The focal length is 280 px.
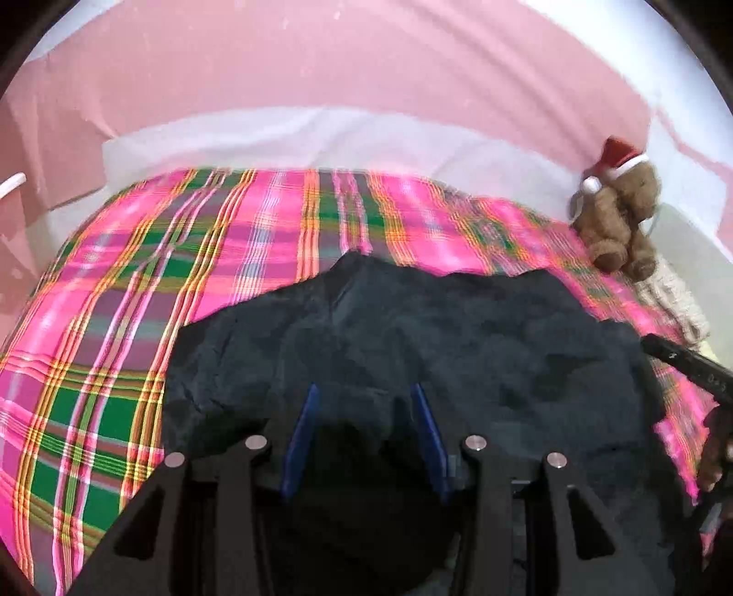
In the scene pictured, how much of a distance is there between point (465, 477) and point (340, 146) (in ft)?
2.120

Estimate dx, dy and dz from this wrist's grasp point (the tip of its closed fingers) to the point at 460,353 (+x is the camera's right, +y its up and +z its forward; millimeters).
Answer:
(58, 11, 29)

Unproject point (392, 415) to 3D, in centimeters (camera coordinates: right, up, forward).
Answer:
(1.4, -4.7, 12.5)

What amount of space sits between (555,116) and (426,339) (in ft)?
2.628

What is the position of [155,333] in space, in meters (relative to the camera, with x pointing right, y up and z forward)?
(-0.199, -0.019, 0.218)

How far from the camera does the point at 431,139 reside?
554mm

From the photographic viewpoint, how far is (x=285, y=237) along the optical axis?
36.6 centimetres

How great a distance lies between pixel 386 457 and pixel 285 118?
0.638m

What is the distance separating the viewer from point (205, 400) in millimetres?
127

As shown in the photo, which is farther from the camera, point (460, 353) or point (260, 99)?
point (260, 99)

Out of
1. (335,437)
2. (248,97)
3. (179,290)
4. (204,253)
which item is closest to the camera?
(335,437)

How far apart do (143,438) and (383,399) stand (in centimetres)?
18.1

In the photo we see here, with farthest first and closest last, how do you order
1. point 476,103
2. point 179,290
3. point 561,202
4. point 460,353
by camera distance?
point 561,202 > point 476,103 > point 179,290 > point 460,353

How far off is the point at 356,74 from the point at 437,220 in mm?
369

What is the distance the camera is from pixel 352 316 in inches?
6.47

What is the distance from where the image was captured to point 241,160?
53.2cm

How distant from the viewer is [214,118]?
1.478ft

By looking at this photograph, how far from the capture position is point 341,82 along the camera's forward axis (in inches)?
17.59

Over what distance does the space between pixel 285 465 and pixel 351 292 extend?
125 millimetres

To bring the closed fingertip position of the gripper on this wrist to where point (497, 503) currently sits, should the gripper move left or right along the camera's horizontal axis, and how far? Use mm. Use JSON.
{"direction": "right", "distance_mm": 31}

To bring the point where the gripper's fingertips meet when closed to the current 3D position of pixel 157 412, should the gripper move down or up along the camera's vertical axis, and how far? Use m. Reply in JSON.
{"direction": "down", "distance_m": 0.041}

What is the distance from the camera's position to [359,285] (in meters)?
0.184

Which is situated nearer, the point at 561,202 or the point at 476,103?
the point at 476,103

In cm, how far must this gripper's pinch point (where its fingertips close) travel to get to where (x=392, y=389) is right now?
1.6

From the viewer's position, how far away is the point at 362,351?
14.8 cm

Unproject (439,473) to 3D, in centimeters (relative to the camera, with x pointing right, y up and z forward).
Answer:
(2.2, -4.5, 6.9)
